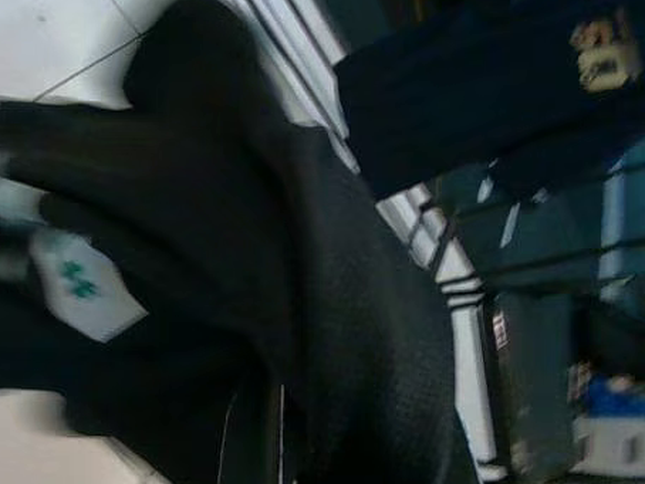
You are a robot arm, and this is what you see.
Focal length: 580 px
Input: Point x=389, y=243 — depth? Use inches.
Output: about 3.2 in
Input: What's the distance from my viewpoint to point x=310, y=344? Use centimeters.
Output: about 6.7 cm
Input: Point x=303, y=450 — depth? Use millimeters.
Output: about 69 mm
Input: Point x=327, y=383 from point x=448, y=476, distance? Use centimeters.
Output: about 1.9 cm
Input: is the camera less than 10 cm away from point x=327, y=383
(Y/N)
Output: Y
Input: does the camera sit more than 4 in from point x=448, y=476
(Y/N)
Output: N
